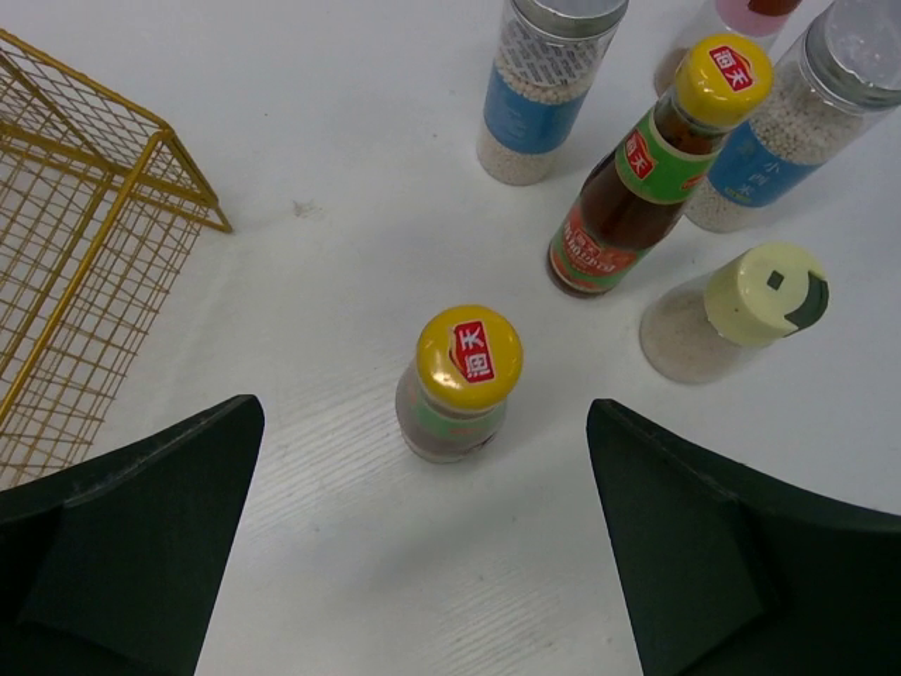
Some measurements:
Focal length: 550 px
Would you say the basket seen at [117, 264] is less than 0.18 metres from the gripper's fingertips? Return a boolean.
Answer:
false
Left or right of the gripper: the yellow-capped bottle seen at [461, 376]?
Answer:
right
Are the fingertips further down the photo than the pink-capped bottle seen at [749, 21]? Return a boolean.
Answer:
true
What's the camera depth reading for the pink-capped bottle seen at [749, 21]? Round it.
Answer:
approximately 0.33 metres
